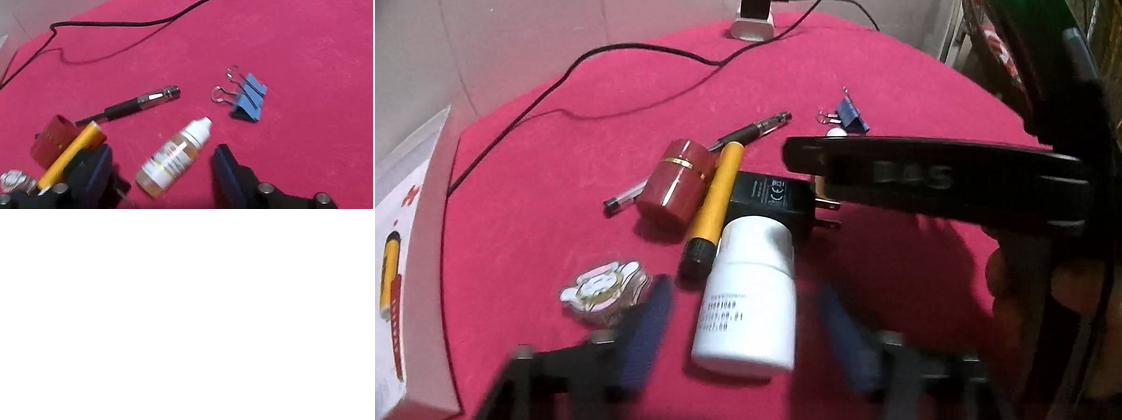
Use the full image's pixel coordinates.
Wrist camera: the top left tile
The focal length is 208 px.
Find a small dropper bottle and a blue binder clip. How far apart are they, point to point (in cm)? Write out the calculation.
Small dropper bottle: at (175, 157), depth ≈ 12.1 cm
Blue binder clip: at (248, 101), depth ≈ 13.8 cm
Difference across the image ≈ 6.2 cm
Depth difference = 13.8 − 12.1 = 1.7 cm
Distance = √(difference across the image² + depth difference²) = √(6.2² + 1.7²) = 6.4 cm
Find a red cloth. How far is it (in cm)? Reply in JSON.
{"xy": [317, 67], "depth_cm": 15.0}
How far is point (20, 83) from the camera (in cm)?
26.3
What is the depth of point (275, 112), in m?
0.14
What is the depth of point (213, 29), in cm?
21.7
